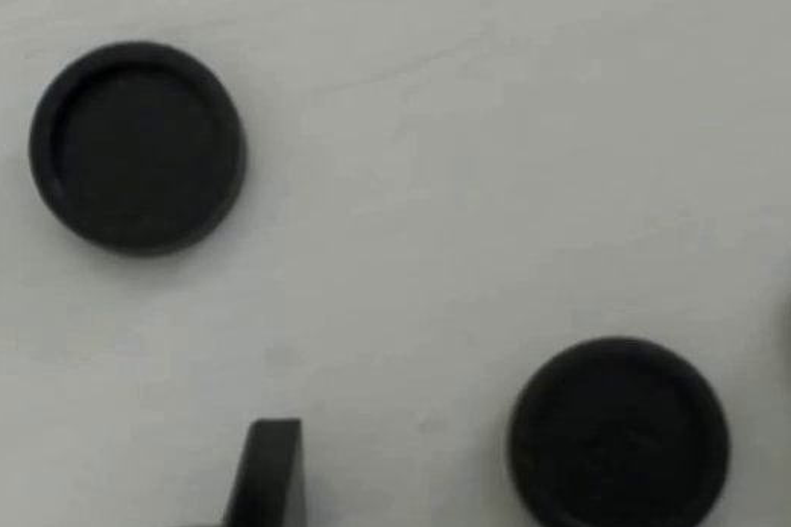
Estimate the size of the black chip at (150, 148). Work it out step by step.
Actual size ≈ 3.1 cm
Edge pixels: (29, 148), (245, 148)
Apparent size = 245 - 29 = 216 px
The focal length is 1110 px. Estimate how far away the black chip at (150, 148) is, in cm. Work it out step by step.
Depth = focal length · actual size / apparent size = 1110 · 3.1 / 216 = 15.9 cm
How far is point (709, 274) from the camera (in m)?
0.162
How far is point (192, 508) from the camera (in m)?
0.163
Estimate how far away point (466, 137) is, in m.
0.166
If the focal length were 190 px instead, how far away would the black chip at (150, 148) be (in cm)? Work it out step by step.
Depth = focal length · actual size / apparent size = 190 · 3.1 / 216 = 2.7 cm
